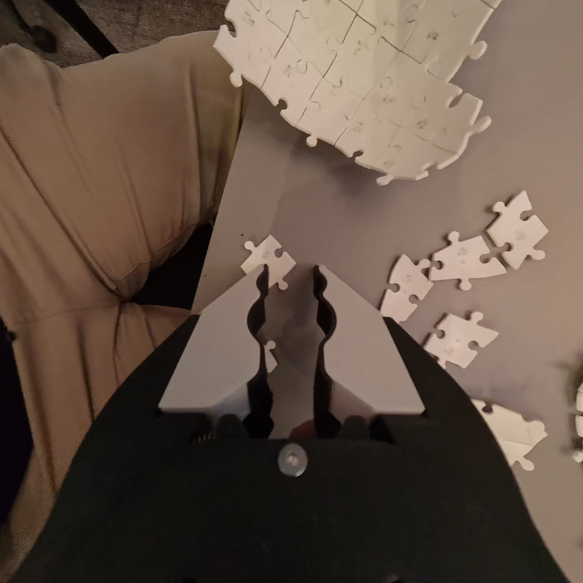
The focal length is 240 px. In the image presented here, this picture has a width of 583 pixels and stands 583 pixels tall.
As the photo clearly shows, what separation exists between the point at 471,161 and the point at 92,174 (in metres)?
0.301

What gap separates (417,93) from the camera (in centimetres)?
11.9

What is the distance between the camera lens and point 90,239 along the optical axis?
0.781ft

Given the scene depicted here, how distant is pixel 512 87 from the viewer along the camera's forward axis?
0.138 m

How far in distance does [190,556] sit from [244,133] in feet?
0.613

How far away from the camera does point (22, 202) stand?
21.1 centimetres

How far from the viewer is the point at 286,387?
0.160 meters

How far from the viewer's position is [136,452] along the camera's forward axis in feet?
0.177

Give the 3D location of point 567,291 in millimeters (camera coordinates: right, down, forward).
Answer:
(156, 0, 138)

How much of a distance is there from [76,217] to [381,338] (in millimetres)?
285

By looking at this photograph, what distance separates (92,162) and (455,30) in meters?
0.279

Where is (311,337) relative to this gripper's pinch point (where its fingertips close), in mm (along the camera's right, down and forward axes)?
(12, 45, 4)

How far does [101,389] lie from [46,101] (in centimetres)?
25.4

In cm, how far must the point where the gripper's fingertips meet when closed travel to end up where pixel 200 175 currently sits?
19.0

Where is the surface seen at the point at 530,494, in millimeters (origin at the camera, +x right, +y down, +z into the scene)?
(141, 120, 144)

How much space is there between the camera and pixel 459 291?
0.476ft

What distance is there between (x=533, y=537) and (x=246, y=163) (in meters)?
0.185

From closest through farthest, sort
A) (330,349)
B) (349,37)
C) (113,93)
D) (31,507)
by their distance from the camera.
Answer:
(330,349) → (349,37) → (31,507) → (113,93)

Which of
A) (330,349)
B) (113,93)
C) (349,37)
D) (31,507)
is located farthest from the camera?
(113,93)

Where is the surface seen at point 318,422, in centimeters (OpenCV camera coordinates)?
(1.7, 8.4, 15.7)

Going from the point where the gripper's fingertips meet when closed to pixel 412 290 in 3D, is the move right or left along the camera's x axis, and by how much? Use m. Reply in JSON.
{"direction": "right", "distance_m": 0.072}

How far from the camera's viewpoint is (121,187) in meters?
0.235

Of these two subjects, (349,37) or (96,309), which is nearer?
(349,37)

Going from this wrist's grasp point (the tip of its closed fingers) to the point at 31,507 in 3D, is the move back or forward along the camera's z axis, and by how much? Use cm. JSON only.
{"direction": "forward", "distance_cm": 4.2}

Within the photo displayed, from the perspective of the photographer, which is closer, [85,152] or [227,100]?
[85,152]

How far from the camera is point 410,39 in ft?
0.384
